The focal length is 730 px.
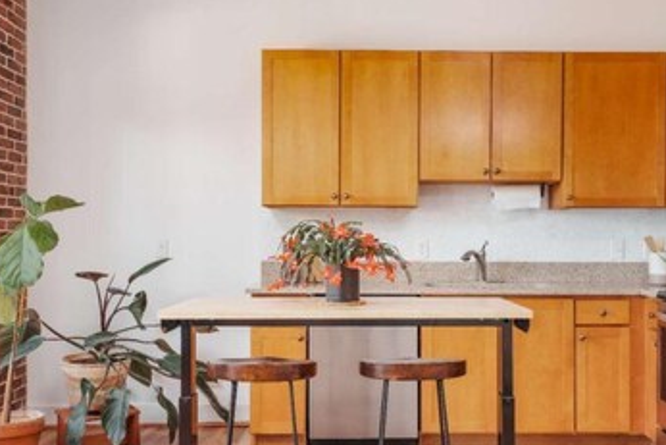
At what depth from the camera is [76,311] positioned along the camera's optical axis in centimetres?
474

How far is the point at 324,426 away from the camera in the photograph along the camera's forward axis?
4.06 metres

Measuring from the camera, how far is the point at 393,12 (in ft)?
15.5

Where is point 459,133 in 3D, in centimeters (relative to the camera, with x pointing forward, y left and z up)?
(436, -76, 53)

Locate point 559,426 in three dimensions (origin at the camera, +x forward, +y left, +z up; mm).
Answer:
(4025, -1285, -1159)

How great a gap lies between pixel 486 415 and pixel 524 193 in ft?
4.62

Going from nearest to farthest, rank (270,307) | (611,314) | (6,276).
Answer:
(270,307) → (6,276) → (611,314)

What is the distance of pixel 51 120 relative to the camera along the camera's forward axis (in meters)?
4.78

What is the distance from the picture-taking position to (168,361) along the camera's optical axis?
12.8 feet

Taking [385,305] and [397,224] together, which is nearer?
[385,305]

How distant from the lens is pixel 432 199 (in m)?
4.71

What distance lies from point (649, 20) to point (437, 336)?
2535 mm

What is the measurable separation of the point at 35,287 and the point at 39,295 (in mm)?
60

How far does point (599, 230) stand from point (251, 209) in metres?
2.27

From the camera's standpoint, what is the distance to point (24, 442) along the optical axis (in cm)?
351

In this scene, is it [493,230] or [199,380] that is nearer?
[199,380]

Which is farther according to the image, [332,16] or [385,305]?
[332,16]

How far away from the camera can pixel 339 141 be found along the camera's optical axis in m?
4.38

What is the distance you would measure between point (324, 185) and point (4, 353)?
193cm

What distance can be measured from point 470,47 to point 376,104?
84cm

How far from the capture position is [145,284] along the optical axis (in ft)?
15.5

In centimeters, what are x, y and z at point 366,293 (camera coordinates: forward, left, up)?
(439, -21, -43)

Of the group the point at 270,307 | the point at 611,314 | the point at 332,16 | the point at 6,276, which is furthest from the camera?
the point at 332,16
